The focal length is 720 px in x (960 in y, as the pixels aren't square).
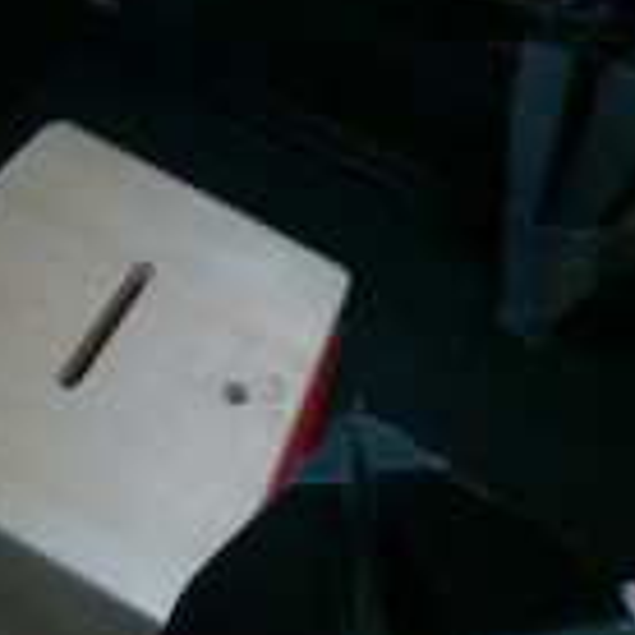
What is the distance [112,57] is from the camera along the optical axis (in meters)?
0.587

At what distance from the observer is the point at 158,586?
0.222 meters

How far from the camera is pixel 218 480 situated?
0.248m

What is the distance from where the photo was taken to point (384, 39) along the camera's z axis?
2.244 feet

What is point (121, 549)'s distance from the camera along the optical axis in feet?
0.742
